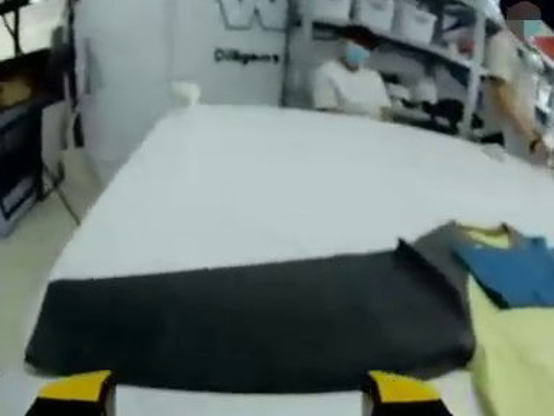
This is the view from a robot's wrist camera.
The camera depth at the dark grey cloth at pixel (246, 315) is 9.2 inches.
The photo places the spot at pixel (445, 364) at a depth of 7.9 inches.
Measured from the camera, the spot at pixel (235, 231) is 14.0 inches away.
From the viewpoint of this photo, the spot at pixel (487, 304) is 10.5 inches away.
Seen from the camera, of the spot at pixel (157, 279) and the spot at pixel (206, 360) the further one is the spot at pixel (157, 279).
